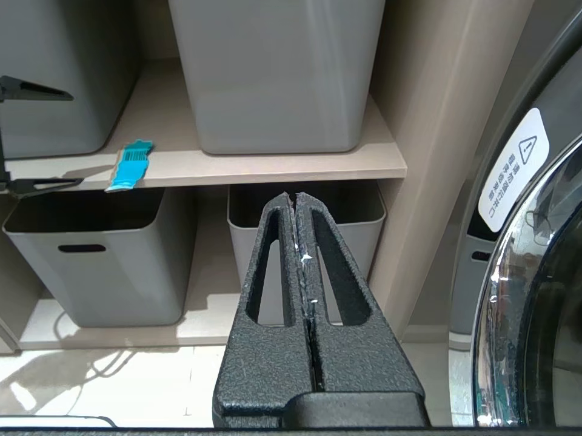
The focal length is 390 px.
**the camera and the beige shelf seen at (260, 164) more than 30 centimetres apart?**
yes

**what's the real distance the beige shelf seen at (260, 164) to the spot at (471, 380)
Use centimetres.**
roughly 36.7 centimetres

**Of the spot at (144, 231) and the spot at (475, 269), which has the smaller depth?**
the spot at (475, 269)

